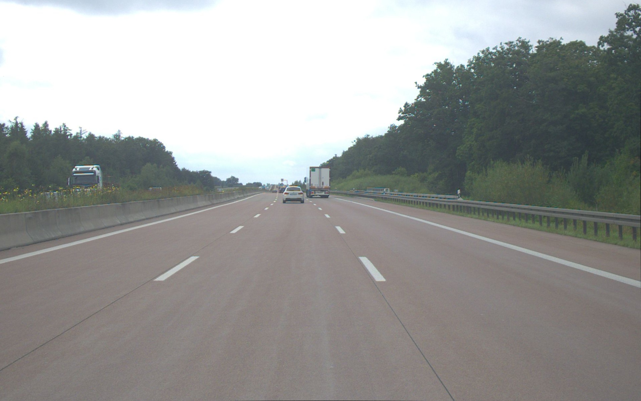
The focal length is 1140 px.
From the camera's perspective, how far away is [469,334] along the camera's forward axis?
11830mm

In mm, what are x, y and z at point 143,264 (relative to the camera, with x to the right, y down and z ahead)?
(-3271, 1260, 21402)

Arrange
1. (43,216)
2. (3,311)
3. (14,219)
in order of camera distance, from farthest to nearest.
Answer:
(43,216), (14,219), (3,311)

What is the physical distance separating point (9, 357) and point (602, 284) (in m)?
10.3

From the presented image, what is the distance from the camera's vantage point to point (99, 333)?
11643 mm

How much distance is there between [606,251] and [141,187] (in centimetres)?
2825

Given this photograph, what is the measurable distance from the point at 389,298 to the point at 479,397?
6.97 metres

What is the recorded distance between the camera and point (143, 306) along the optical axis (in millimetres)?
14151

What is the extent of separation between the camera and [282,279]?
1817 centimetres

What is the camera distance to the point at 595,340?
1132cm

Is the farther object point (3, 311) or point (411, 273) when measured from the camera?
point (411, 273)

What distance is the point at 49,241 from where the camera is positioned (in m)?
29.1

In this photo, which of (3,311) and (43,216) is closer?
(3,311)

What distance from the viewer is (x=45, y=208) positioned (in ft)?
100

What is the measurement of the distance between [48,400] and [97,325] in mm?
4289

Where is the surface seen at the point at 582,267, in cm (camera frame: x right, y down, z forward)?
(486, 130, 2102)

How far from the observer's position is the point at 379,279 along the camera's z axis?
1834 centimetres

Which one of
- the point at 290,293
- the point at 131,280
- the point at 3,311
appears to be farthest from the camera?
the point at 131,280

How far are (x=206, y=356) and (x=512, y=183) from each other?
184ft

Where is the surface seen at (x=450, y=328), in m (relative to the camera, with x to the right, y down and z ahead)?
(1.40, 1.40, 12.18)

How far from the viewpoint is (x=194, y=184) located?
2848 inches

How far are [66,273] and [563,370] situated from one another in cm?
1147
